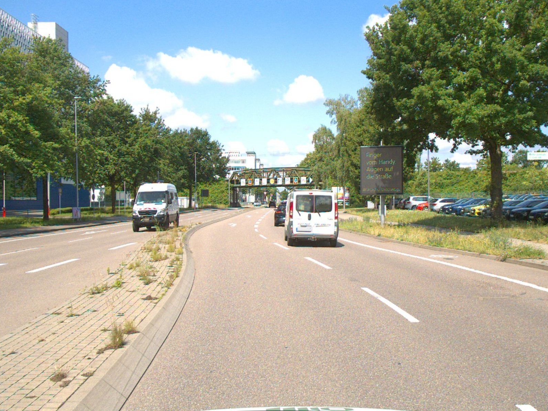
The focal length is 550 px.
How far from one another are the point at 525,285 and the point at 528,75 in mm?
16902

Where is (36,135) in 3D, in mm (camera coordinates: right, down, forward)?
(-16791, -4734, 39290)

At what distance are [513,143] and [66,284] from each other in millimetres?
23676

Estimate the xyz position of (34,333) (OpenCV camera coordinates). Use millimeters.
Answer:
(-2512, 1274, 5829)

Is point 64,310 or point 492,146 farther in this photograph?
point 492,146

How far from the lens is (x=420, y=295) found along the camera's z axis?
9366mm

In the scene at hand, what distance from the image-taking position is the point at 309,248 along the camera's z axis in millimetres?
19558

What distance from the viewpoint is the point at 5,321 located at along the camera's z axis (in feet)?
24.5

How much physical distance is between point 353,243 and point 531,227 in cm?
947

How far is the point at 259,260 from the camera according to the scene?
15.4 m

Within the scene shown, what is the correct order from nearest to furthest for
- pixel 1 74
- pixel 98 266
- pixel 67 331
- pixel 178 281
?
pixel 67 331, pixel 178 281, pixel 98 266, pixel 1 74

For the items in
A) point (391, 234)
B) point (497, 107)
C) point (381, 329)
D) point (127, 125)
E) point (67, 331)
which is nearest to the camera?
point (67, 331)

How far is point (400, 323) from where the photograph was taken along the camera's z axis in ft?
23.5

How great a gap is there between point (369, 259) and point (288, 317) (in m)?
8.54

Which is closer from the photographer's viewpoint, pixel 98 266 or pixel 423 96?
pixel 98 266

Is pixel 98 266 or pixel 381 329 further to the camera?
pixel 98 266

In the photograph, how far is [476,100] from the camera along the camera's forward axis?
24.2m

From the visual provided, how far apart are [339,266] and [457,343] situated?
25.0ft

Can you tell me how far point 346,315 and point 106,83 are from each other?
49.7 metres

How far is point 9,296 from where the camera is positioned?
31.6 ft

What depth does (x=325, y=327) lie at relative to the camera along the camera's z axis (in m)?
6.81

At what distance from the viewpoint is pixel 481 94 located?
24014mm

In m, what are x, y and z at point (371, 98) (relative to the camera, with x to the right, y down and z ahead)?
(5.60, -5.84, 31.63)
